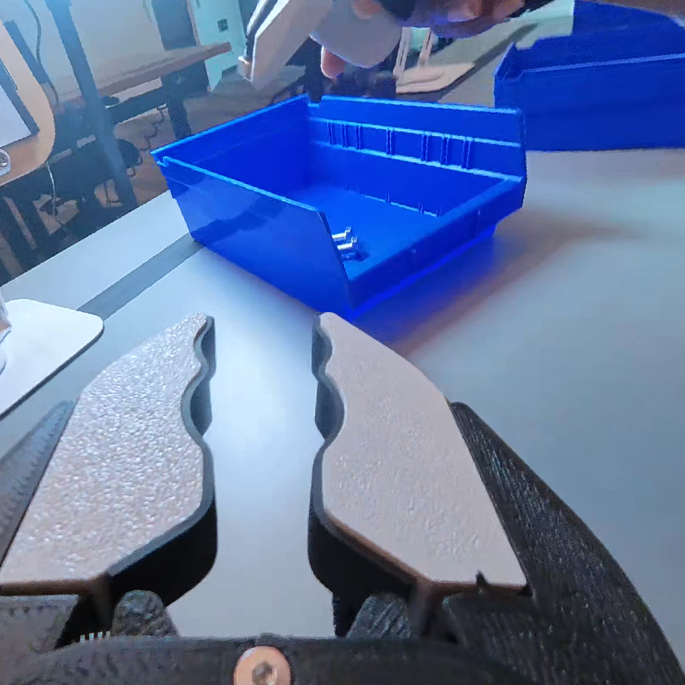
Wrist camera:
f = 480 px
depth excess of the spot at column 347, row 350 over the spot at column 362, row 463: 0.030 m
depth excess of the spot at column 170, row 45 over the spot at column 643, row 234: 4.168 m
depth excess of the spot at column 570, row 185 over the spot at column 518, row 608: 0.480 m
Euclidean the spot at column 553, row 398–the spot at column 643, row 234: 0.221 m
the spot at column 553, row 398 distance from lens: 0.312 m
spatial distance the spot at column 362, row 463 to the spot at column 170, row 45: 5.716 m
